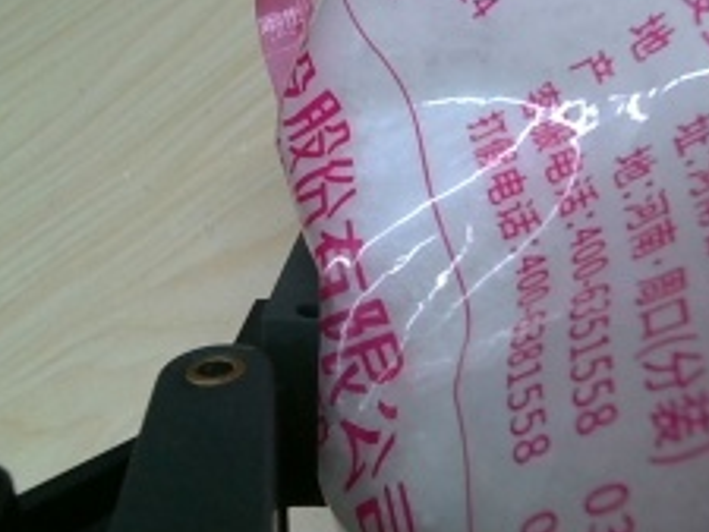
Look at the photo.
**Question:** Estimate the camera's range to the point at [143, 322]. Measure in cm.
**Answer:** 19.2 centimetres

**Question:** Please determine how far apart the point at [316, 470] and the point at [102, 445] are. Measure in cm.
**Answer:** 11.8 centimetres

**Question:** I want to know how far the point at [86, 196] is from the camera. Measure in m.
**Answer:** 0.227 metres

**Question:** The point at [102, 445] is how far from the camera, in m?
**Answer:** 0.177 metres

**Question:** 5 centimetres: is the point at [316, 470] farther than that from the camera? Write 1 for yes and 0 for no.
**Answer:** 1

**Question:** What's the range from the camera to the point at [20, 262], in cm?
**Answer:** 22.2 centimetres

